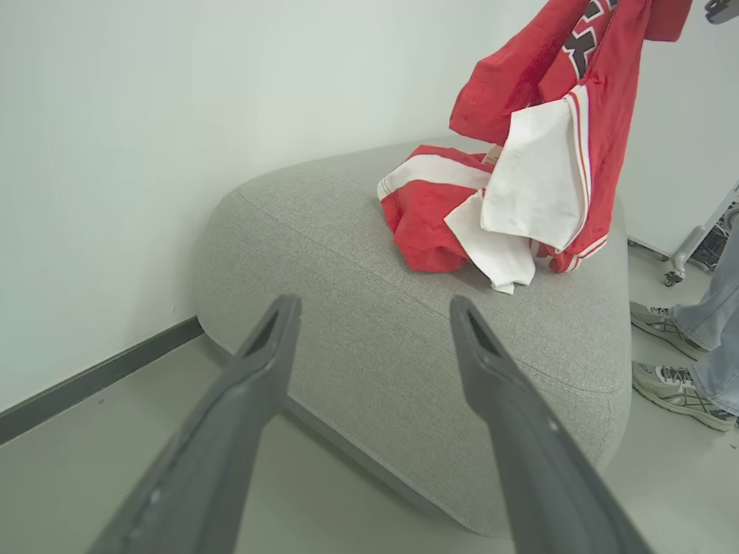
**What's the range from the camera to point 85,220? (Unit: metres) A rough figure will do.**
0.41

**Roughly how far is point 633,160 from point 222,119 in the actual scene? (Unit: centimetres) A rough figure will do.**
167

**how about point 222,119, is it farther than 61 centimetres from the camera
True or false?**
false

